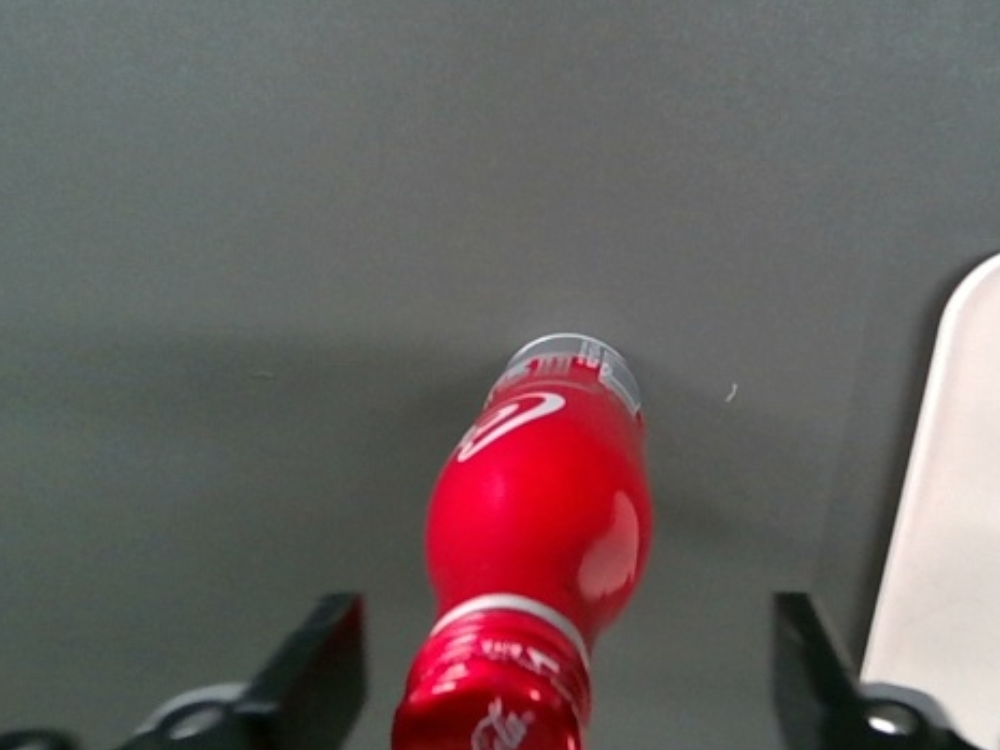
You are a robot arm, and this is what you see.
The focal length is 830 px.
> How much should the claw move across and up or down to aim at the bottle at pixel (540, 514)?
left: 0.4 centimetres and up: 1.7 centimetres
> How far in front of the end effector tip, along its axis, is the bottle at pixel (540, 514)?
~0.9 centimetres
